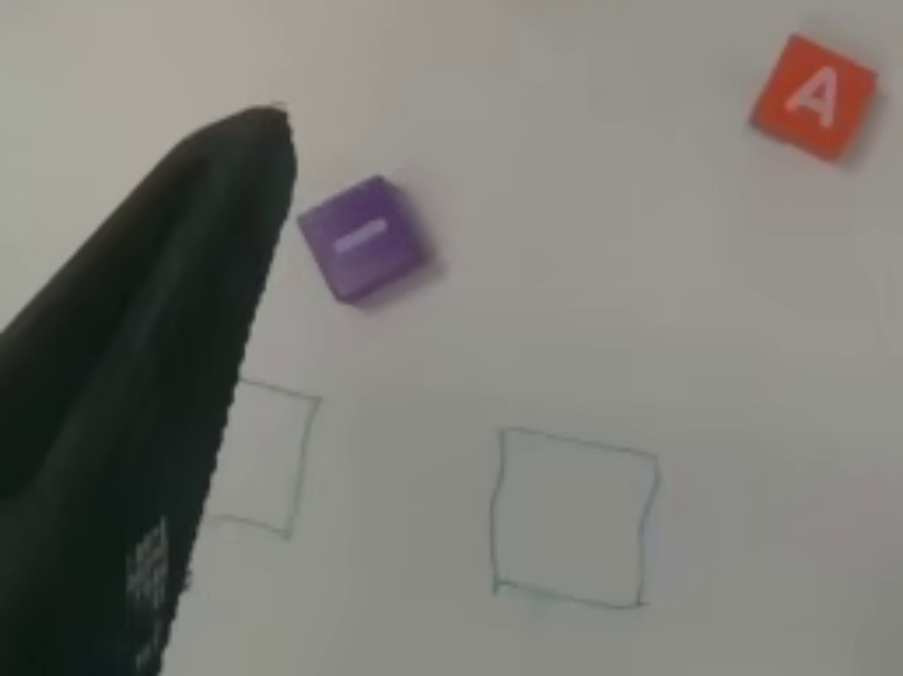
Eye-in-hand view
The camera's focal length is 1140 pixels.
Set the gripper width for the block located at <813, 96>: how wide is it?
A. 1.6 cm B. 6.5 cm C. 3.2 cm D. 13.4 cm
C.
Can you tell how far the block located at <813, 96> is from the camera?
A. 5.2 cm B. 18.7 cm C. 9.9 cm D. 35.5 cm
D.
